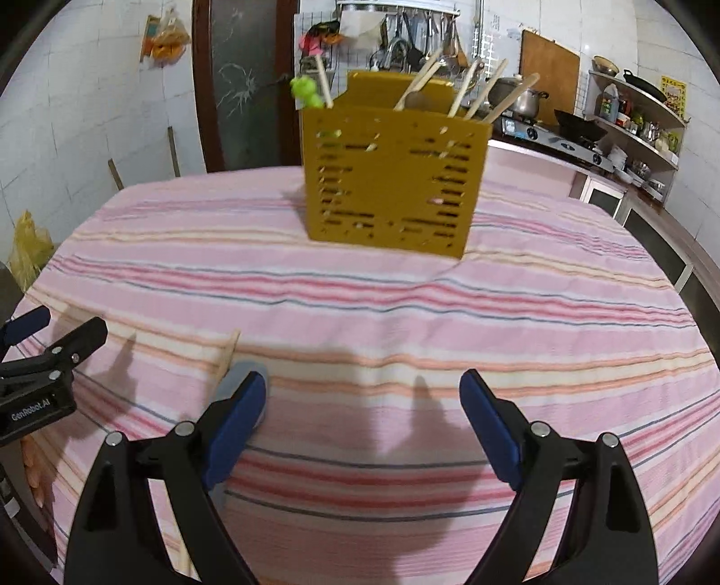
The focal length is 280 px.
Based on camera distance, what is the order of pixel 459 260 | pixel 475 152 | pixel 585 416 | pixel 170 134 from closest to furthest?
pixel 585 416 → pixel 475 152 → pixel 459 260 → pixel 170 134

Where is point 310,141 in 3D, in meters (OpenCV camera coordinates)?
(-0.041, -0.127, 0.200)

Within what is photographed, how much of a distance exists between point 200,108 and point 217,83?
19.0cm

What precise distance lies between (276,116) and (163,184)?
120.2 cm

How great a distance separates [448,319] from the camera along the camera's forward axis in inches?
7.53

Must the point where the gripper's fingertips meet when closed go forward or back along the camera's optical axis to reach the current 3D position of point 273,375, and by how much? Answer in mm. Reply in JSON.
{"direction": "forward", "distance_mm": 28}

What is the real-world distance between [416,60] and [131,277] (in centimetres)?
138.3

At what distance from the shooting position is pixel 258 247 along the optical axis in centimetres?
25.2

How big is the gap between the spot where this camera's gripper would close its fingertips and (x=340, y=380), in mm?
33

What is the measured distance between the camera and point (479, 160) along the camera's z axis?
7.45 inches

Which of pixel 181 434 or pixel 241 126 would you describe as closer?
pixel 181 434

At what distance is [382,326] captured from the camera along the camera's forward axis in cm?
18.7

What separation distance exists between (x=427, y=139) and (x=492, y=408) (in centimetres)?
19.1

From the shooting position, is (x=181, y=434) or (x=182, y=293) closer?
(x=181, y=434)

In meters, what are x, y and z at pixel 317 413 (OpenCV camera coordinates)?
(-0.024, 0.064, 0.141)

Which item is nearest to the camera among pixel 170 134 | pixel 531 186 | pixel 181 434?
pixel 181 434

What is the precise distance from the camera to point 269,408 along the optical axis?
0.142 meters

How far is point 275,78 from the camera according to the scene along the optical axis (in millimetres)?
1112

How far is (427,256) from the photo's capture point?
0.813 ft

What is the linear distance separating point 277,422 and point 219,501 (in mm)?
58

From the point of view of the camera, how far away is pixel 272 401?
144 mm

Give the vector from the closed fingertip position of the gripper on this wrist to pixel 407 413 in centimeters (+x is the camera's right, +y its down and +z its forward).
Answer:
(2.5, 2.8, 1.3)

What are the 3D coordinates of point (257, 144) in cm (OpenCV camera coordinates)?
(-62.0, -90.7, 139.9)

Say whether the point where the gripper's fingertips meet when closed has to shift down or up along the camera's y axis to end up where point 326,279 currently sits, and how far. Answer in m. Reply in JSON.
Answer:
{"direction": "up", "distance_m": 0.049}

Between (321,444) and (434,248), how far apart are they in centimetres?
19.6

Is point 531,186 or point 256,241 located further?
point 531,186

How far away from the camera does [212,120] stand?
4.106 feet
